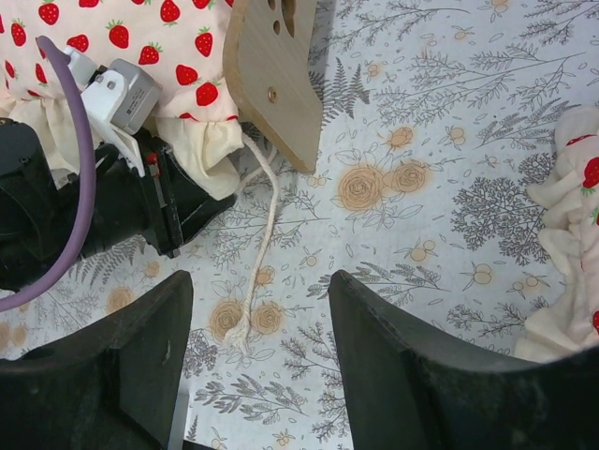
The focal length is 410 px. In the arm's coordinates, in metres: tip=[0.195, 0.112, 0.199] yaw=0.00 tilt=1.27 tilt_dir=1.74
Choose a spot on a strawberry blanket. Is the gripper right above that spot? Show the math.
Strawberry blanket: at (163, 35)
Where the gripper would land: (383, 331)
Offset right in the image ≈ -0.114 m
Offset up in the image ≈ 0.218 m
Image right, in the arm's axes = (cos(yaw), sin(yaw)) = (cos(0.00), sin(0.00)) = (1.000, 0.000)
Image up, in the arm's axes = (-sin(yaw), cos(yaw)) = (0.000, 1.000)
Move = offset right × image right + offset up × image up = -0.114 × (1.000, 0.000) + 0.218 × (0.000, 1.000) = (-0.114, 0.218) m
New position = tip + move = (0.195, 0.112) + (-0.114, 0.218) = (0.081, 0.330) m
Length of the move = √((-0.114)² + 0.218²) = 0.246 m
Lined up (within 0.02 m)? 0.246 ≥ 0.02, so no
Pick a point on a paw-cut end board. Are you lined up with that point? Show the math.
Paw-cut end board: at (270, 30)
Where the gripper would land: (383, 331)
Offset right in the image ≈ -0.035 m
Offset up in the image ≈ 0.212 m
Image right, in the arm's axes = (cos(yaw), sin(yaw)) = (cos(0.00), sin(0.00)) = (1.000, 0.000)
Image up, in the arm's axes = (-sin(yaw), cos(yaw)) = (0.000, 1.000)
Move = offset right × image right + offset up × image up = -0.035 × (1.000, 0.000) + 0.212 × (0.000, 1.000) = (-0.035, 0.212) m
New position = tip + move = (0.195, 0.112) + (-0.035, 0.212) = (0.160, 0.324) m
Length of the move = √((-0.035)² + 0.212²) = 0.215 m
Lined up (within 0.02 m)? 0.215 ≥ 0.02, so no
